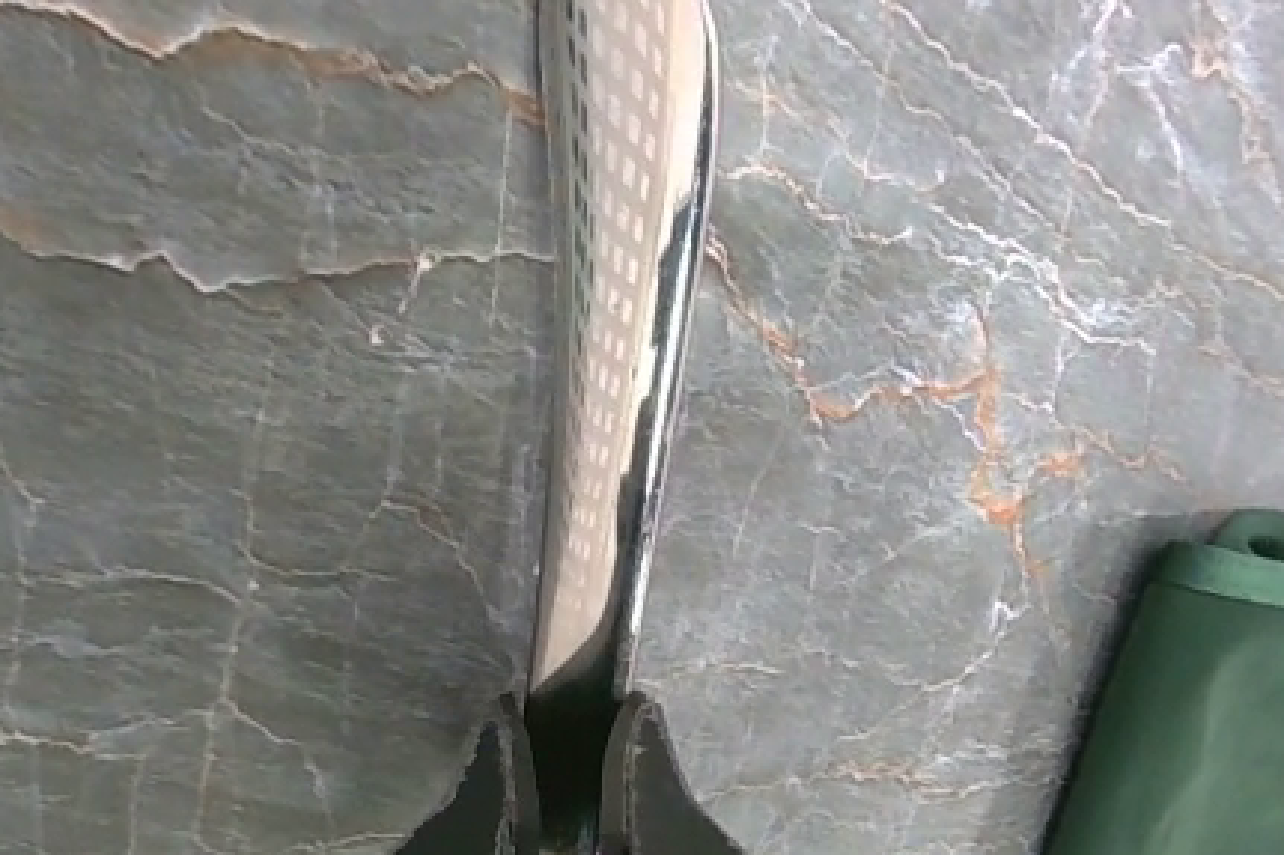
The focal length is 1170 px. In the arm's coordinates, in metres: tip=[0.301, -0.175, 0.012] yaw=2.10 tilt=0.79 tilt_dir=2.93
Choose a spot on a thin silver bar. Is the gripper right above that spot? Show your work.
Thin silver bar: at (627, 40)
Going straight down, the gripper lands at: (537, 708)
Offset right in the image ≈ 0.009 m
Offset up in the image ≈ 0.081 m
Image right, in the arm's axes = (cos(yaw), sin(yaw)) = (cos(2.10), sin(2.10)) = (-0.505, 0.863)
Image up, in the arm's axes = (-sin(yaw), cos(yaw)) = (-0.863, -0.505)
Move = offset right · image right + offset up · image up = 0.009 · (-0.505, 0.863) + 0.081 · (-0.863, -0.505) = (-0.074, -0.033) m
New position = tip + move = (0.301, -0.175) + (-0.074, -0.033) = (0.227, -0.208) m
Length of the move = √((-0.074)² + (-0.033)²) = 0.081 m
Lined up (within 0.02 m)? 0.081 ≥ 0.02, so no
